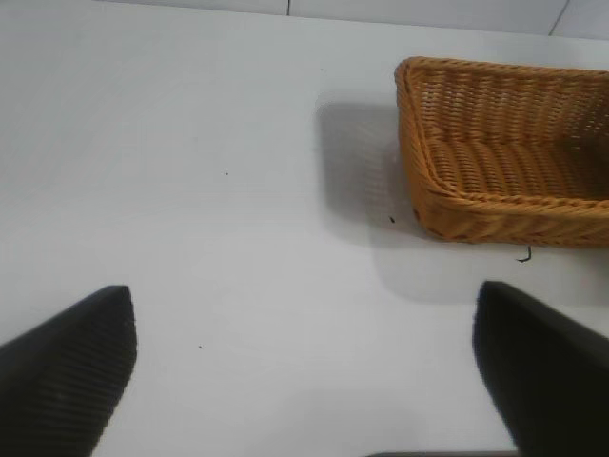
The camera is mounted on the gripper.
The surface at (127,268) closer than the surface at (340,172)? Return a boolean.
True

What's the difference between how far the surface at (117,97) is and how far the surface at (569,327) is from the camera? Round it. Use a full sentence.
The depth of the surface at (117,97) exceeds that of the surface at (569,327) by 17 in.

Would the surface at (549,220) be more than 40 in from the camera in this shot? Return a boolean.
False

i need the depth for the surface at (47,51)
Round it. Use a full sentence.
The depth of the surface at (47,51) is 22 in.

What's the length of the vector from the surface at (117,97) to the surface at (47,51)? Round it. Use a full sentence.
The straight-line distance between the surface at (117,97) and the surface at (47,51) is 5 in.

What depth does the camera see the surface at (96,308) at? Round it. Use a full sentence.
The estimated depth of the surface at (96,308) from the camera is 4 in.

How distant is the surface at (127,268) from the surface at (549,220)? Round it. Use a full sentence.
distance from the surface at (549,220) to the surface at (127,268) is roughly 13 in

